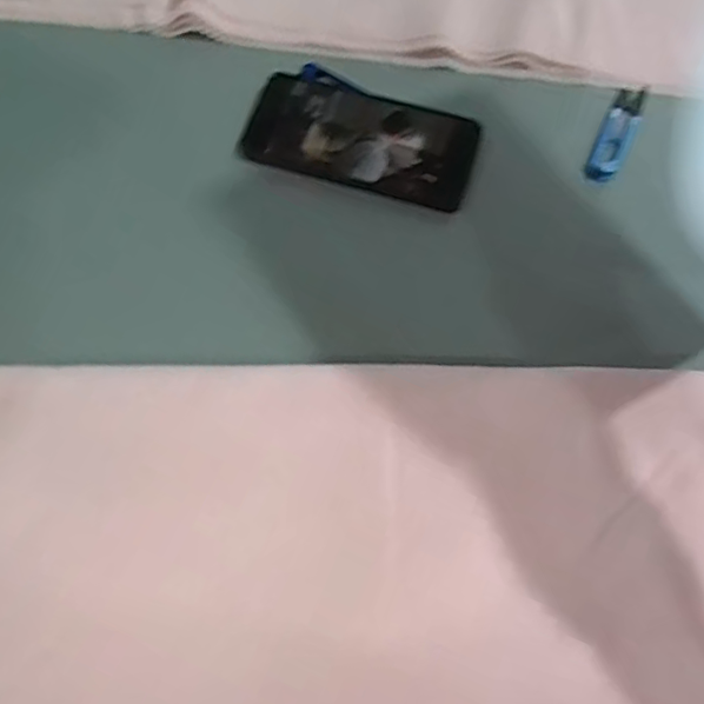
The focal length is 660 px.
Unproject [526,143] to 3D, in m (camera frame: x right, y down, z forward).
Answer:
(0.128, -0.153, 0.481)

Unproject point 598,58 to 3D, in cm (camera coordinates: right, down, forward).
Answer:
(18.9, -22.5, 50.4)

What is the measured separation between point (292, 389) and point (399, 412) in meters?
0.064

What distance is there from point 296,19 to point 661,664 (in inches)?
19.79

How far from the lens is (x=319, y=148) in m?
0.476

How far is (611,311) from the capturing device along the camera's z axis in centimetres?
44.6

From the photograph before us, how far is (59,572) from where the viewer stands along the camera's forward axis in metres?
0.350

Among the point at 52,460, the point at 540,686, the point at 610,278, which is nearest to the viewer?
the point at 540,686

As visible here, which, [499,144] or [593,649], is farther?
[499,144]

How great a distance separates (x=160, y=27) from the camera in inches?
20.95

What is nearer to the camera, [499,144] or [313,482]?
[313,482]

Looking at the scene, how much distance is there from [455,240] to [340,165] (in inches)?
3.86

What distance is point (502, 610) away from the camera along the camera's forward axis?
34.3 centimetres

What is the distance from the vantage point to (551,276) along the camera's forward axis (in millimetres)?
458

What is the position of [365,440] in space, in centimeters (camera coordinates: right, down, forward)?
(0.8, 5.1, 37.8)

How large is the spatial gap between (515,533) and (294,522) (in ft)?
0.395

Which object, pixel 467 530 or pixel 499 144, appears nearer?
pixel 467 530

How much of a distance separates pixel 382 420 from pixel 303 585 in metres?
0.100

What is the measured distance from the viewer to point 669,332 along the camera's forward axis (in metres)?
0.431

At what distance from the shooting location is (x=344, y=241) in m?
0.454

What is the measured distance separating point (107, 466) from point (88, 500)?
20 millimetres

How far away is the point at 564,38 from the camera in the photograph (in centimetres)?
51.2

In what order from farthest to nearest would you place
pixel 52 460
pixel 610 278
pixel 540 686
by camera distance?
pixel 610 278, pixel 52 460, pixel 540 686
